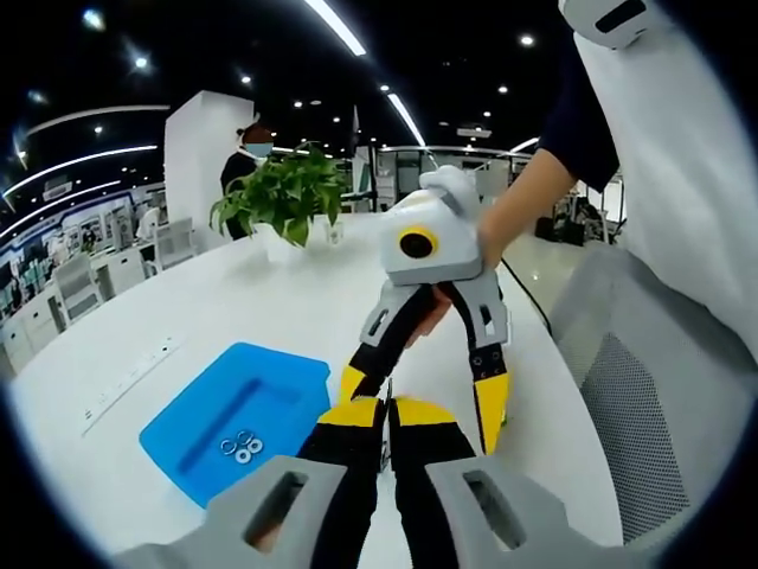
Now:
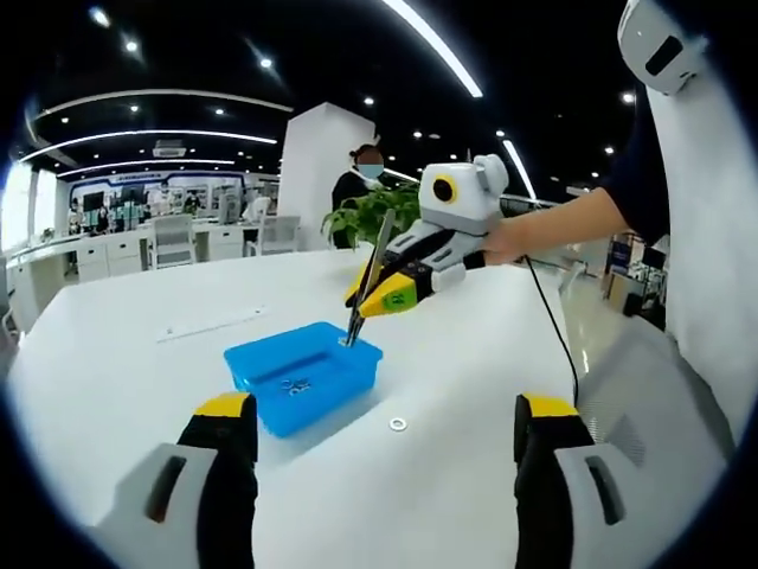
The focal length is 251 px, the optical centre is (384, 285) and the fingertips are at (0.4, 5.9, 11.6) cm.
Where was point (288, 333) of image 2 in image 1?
[205, 373]
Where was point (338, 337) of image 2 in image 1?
[264, 357]
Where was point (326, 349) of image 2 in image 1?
[253, 375]
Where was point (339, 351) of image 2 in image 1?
[269, 372]
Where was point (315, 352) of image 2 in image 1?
[242, 385]
